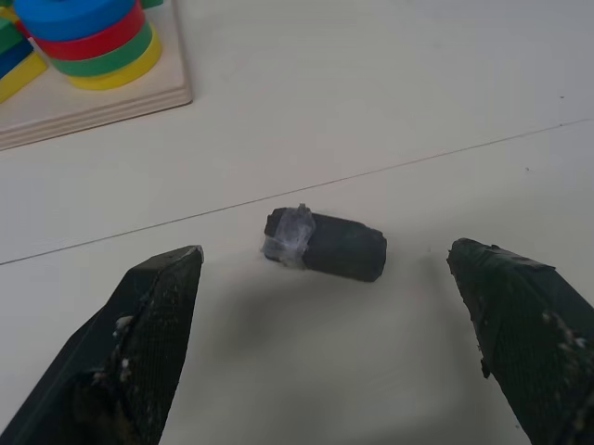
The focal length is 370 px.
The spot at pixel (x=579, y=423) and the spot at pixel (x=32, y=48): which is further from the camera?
the spot at pixel (x=32, y=48)
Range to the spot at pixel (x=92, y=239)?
139 millimeters
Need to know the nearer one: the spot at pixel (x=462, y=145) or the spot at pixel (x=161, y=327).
the spot at pixel (x=161, y=327)
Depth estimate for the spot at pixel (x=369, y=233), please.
118 millimeters
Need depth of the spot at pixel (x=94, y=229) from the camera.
141 millimeters
